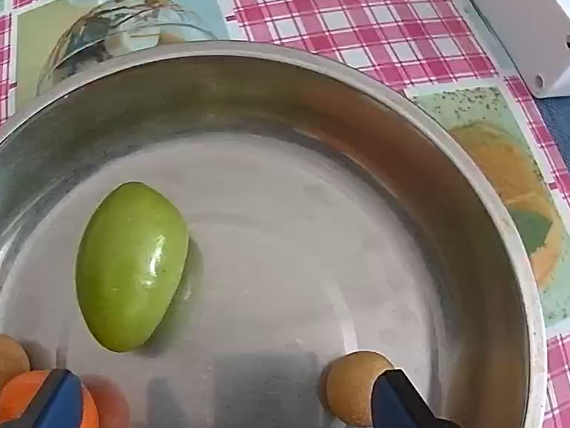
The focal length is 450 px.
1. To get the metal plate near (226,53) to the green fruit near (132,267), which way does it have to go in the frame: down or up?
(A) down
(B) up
(A) down
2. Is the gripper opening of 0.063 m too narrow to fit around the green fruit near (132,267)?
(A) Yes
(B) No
(B) No
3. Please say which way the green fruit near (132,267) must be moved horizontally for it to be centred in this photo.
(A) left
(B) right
(B) right
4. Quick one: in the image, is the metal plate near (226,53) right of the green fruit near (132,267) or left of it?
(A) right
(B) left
(A) right
